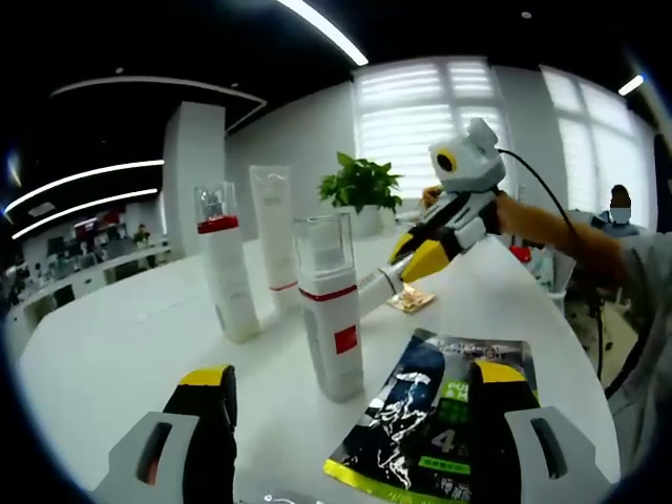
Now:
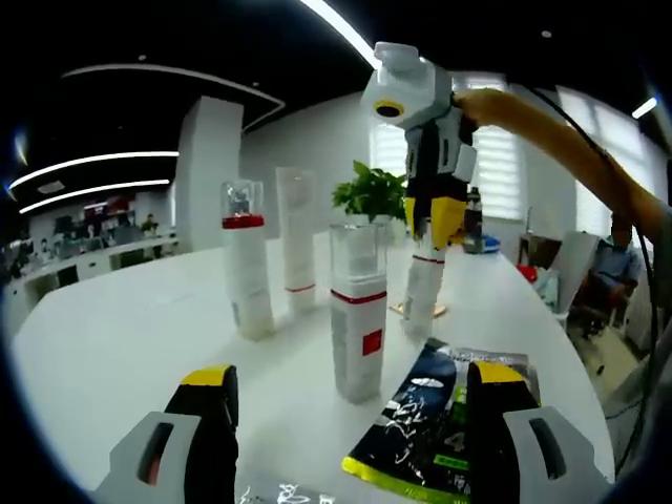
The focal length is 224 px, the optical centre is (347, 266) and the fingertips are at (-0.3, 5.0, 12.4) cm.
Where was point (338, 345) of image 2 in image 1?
[313, 344]
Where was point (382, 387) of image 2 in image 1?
[366, 385]
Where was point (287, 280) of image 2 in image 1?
[270, 279]
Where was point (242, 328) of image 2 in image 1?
[227, 330]
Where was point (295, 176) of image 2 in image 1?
[269, 174]
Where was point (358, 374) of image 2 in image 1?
[336, 373]
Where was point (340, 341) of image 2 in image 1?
[314, 340]
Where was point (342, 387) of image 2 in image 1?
[324, 387]
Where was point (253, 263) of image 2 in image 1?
[230, 264]
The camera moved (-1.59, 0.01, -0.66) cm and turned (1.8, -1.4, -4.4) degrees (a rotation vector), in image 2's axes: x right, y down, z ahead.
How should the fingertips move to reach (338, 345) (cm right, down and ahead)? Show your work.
Same point in image 1: (313, 344)
Lens distortion: small
With the camera's turn undone = (313, 344) rotated by (-1.8, 1.4, 4.4) degrees = (312, 349)
Parallax in x = 312 − 338 = -26 px
Pixels from centre = 312 − 347 = -35 px
Depth = (focal length × move right − pixels from centre × move ahead) / parallax = (224 × (-1.59) − (-35) × (-0.66)) / (-26) = (-356.16 − 23.1) / (-26) = -379.26 / (-26) = 14.6 cm
Right of the camera ≈ -0.6 cm
Down from the camera ≈ 5.4 cm
Offset = (right, down, depth) − fingertips = (-0.6, 5.4, 14.6) − (-0.3, 5.0, 12.4) = (-0.3, 0.4, 2.2) cm
Would closing now pinch that exact spot? no
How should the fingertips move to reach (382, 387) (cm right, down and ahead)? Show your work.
Same point in image 1: (366, 385)
Lens distortion: too large to triangulate
Depth ≈ 15.4 cm
Right of the camera ≈ 2.8 cm
Down from the camera ≈ 9.5 cm
Offset = (right, down, depth) − fingertips = (2.8, 9.5, 15.4) − (-0.3, 5.0, 12.4) = (3.1, 4.5, 3.0) cm
Would closing now pinch that exact spot? no
